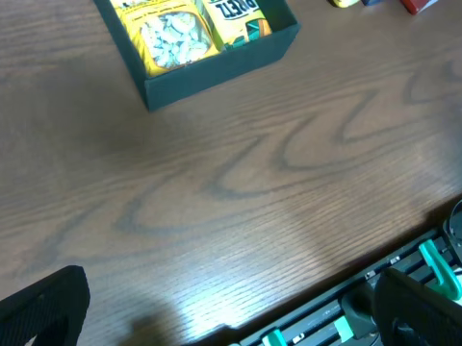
Along the gripper's pointing direction, the dark teal matte cardboard box near (163, 89) lies ahead of the fingertips by 12 inches.
For the fingers to line up with the dark teal matte cardboard box near (163, 89), the hand should shift 3 inches left.
